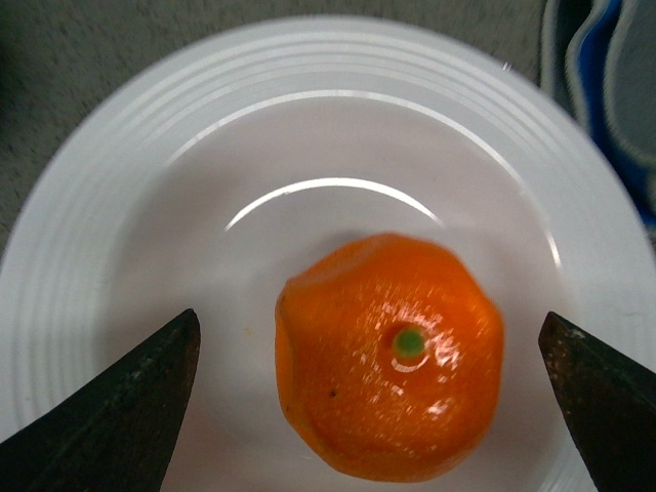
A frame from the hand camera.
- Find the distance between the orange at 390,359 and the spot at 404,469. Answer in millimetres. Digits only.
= 28
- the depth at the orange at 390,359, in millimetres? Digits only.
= 100
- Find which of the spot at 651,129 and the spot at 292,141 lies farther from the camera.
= spot at 651,129
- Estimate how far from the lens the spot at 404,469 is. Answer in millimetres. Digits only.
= 102
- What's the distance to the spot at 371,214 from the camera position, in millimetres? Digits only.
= 171
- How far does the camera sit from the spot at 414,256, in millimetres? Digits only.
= 113
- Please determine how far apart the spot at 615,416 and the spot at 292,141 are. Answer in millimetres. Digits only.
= 129
